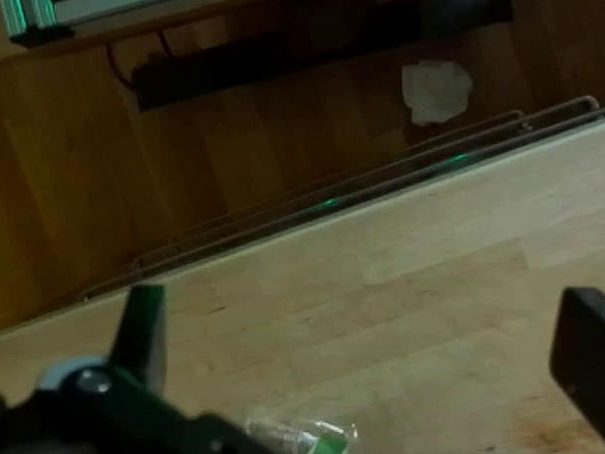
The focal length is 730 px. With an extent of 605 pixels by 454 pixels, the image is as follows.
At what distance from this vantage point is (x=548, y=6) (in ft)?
4.167

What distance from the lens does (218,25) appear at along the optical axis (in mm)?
1239

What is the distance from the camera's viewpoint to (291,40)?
119.5 cm

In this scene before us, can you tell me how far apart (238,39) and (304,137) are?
0.204m

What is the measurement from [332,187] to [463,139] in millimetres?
230

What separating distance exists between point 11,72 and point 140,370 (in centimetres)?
127.1

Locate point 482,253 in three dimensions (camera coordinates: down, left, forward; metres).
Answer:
(0.015, -0.100, 0.424)

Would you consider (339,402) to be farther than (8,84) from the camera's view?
No

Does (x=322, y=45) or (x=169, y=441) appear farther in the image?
(x=322, y=45)

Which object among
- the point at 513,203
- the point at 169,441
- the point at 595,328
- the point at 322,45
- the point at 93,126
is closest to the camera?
the point at 169,441

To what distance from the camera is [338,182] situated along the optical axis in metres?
1.281

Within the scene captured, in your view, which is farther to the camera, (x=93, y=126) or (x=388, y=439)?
(x=93, y=126)

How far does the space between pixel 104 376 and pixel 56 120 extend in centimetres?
123.9

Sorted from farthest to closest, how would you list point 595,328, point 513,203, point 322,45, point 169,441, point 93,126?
1. point 93,126
2. point 322,45
3. point 513,203
4. point 595,328
5. point 169,441

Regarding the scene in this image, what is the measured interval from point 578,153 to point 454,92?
0.882 metres

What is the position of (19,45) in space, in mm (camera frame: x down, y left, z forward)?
(-143, 222, 550)

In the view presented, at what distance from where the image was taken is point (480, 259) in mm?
424

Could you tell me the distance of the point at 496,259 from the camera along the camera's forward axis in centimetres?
42.4

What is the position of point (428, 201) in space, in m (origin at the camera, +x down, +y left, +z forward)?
(-0.014, -0.070, 0.420)

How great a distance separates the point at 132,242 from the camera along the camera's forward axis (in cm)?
128.6

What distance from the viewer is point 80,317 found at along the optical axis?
16.70 inches

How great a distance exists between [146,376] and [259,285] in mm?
299

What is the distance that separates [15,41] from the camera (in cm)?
51.8
